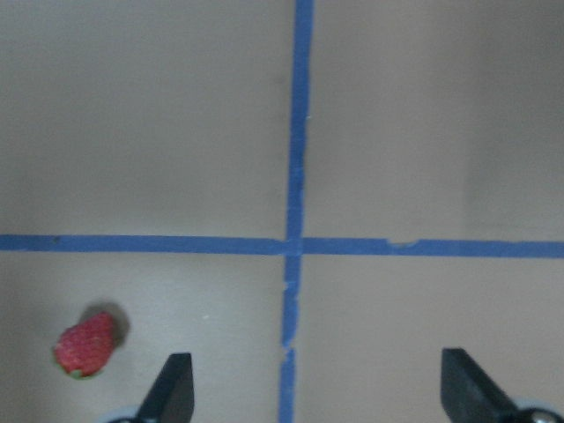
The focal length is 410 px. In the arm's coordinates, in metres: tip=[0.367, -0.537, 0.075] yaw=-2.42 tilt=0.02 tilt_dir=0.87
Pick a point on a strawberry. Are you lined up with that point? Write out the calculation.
Strawberry: at (83, 352)
Going straight down, the gripper lands at: (307, 296)
Error right in the picture ≈ -0.122 m
Error up in the picture ≈ -0.021 m
Picture right, in the arm's axes = (cos(yaw), sin(yaw)) = (cos(-2.42), sin(-2.42)) = (-0.751, -0.661)
Picture up, in the arm's axes = (-sin(yaw), cos(yaw)) = (0.661, -0.751)
Move = error right × picture right + error up × picture up = -0.122 × (-0.751, -0.661) + (-0.021) × (0.661, -0.751) = (0.078, 0.096) m
Target = tip + move = (0.367, -0.537) + (0.078, 0.096) = (0.445, -0.441) m
Distance to move = √(0.078² + 0.096²) = 0.124 m
Lined up (within 0.02 m)? 0.124 ≥ 0.02, so no
